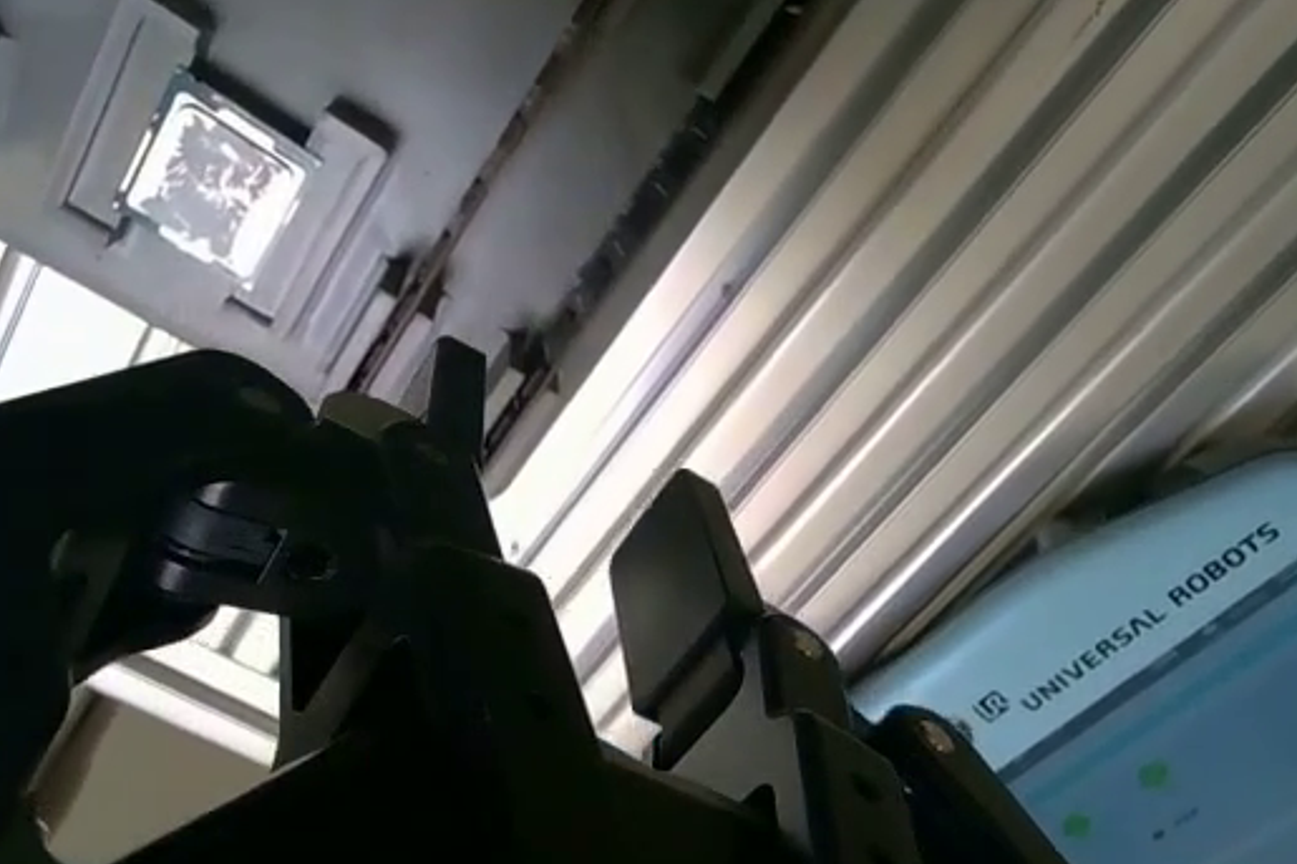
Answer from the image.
Q1. How wide is the square silver processor chip where the fingers would close on it? No need to be exact. Answer in a sentence.
A1. The estimated width of the square silver processor chip is 35 millimeters.

Q2. Please tell me the depth of the square silver processor chip as seen from the camera. No need to be exact. Answer in a sentence.
A2. In this image, the depth of the square silver processor chip is roughly 230 millimeters.

